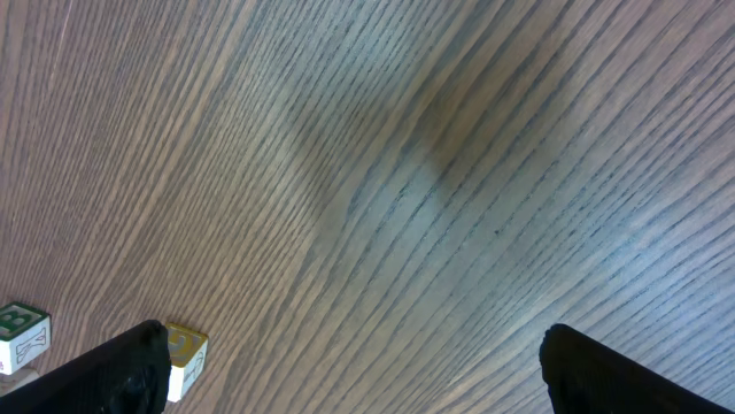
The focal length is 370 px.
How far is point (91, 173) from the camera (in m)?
0.221
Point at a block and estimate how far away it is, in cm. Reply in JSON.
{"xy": [24, 321], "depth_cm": 25.7}
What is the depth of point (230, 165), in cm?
20.4
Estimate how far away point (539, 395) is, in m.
0.225
